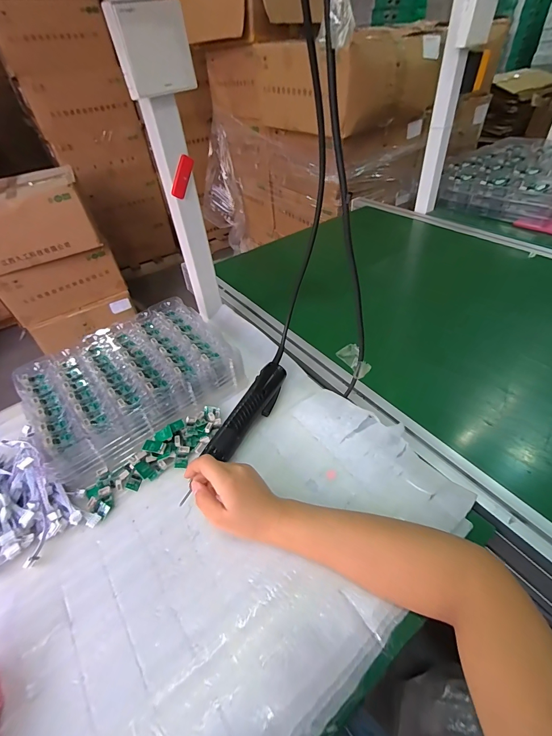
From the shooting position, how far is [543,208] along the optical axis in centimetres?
87.6

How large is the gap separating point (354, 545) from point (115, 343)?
45.8 centimetres

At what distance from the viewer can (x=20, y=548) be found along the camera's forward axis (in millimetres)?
376

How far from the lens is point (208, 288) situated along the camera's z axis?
2.124 feet

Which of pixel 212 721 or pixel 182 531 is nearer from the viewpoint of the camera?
pixel 212 721

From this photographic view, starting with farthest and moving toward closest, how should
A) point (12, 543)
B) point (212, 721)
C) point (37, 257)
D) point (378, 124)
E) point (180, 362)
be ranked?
1. point (37, 257)
2. point (378, 124)
3. point (180, 362)
4. point (12, 543)
5. point (212, 721)

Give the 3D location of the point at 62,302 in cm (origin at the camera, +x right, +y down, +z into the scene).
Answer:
(-116.5, -35.5, 182.8)

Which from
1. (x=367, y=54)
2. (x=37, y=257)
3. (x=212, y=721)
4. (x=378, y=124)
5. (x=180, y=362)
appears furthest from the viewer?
(x=37, y=257)

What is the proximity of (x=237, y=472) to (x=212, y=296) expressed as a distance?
0.41 metres

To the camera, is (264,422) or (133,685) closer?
(133,685)

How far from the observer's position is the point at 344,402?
0.48 m

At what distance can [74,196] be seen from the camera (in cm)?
153.3

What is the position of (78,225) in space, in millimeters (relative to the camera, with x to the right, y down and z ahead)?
(-951, -687, 1609)

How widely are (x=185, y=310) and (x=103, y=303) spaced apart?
1.61 metres

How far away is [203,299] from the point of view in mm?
657

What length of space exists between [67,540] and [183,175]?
20.44 inches

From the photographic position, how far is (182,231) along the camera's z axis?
0.57 meters

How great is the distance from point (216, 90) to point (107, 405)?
2.34m

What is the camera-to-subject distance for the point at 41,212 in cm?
148.6

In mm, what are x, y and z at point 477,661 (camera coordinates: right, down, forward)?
(143, 209, 238)

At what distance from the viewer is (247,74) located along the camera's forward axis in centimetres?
173.8

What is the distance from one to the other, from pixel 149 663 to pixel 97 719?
49mm

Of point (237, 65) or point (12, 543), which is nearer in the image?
point (12, 543)
